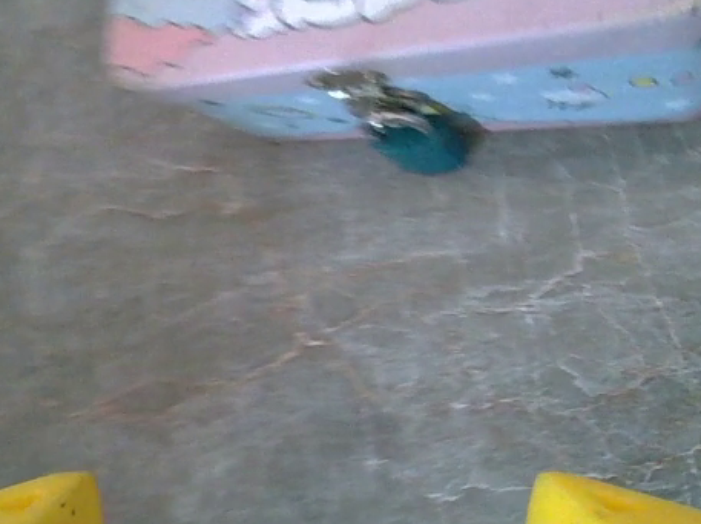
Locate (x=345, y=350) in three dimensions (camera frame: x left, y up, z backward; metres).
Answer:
(0.002, -0.033, -0.223)

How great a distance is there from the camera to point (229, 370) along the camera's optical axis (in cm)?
25.0

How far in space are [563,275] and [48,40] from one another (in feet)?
1.036

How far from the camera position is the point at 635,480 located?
6.81 inches

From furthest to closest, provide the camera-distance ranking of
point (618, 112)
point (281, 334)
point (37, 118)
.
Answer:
point (37, 118) → point (281, 334) → point (618, 112)

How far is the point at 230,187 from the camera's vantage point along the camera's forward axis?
259 mm

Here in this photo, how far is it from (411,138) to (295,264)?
7.5cm

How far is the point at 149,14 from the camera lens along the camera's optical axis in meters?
0.183

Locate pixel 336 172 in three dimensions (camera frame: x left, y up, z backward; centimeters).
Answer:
(0.6, 3.5, -23.3)

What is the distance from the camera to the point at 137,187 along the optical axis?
29.0 cm

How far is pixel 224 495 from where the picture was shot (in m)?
0.246

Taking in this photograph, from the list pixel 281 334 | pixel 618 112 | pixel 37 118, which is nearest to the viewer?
pixel 618 112

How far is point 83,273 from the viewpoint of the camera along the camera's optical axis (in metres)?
0.305

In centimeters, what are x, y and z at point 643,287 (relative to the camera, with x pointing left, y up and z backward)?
(-8.4, -0.7, -17.7)

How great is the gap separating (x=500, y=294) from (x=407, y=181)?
0.053m

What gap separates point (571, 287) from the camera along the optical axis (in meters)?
0.187

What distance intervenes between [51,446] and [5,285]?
0.335 feet

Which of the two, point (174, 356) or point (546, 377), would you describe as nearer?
point (546, 377)

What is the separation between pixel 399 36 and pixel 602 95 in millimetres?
58

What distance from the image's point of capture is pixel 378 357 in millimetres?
217

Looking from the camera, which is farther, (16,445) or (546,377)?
(16,445)
